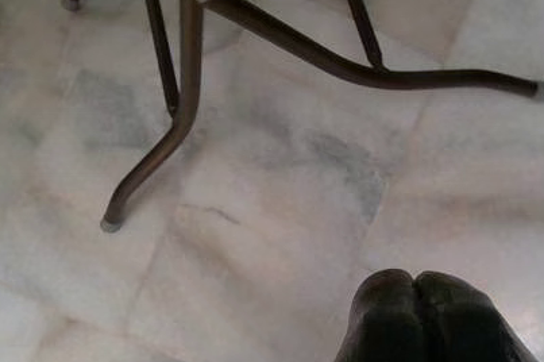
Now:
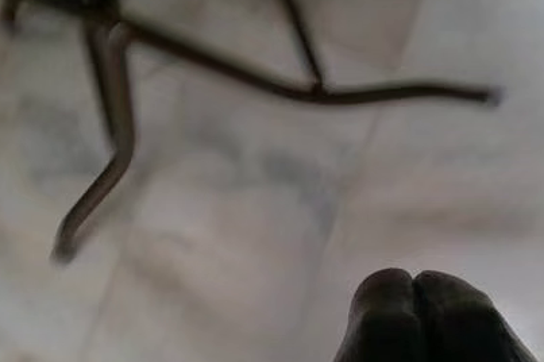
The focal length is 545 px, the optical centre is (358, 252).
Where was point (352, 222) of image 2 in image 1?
[396, 205]
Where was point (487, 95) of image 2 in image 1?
[538, 86]
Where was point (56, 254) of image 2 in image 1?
[104, 222]
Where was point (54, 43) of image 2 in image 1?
[114, 21]
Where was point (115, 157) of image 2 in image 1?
[174, 125]
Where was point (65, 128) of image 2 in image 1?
[119, 102]
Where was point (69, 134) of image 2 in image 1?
[123, 108]
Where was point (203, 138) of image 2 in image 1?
[252, 117]
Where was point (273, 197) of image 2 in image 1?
[319, 177]
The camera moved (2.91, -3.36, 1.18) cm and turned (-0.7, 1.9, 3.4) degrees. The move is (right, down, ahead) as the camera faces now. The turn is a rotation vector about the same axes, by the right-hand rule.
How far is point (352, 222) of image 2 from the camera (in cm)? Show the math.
In image 1: (396, 205)
Lens distortion: small
Corrected for the turn = (396, 205) rotated by (0.7, -1.9, -3.4) degrees = (375, 197)
Shift in y = 197 - 222 = -25 px
Pixels from centre = 197 - 252 = -55 px
Depth = (focal length * move down - pixels from centre * move ahead) / shift = (545 * (-3.36) - (-55) * 1.18) / (-25) = (-1831.2 - (-64.9)) / (-25) = -1766.3 / (-25) = 70.7 cm
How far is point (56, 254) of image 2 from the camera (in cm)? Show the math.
In image 1: (104, 222)
Lens distortion: small
Corrected for the turn = (104, 222) rotated by (0.7, -1.9, -3.4) degrees = (80, 231)
Shift in x = 80 - 56 = 24 px
Pixels from centre = 80 - 358 = -278 px
Depth = (focal length * move right - pixels from centre * move ahead) / shift = (545 * 2.91 - (-278) * 1.18) / 24 = (1585.95 - (-328.04)) / 24 = 1913.99 / 24 = 79.7 cm
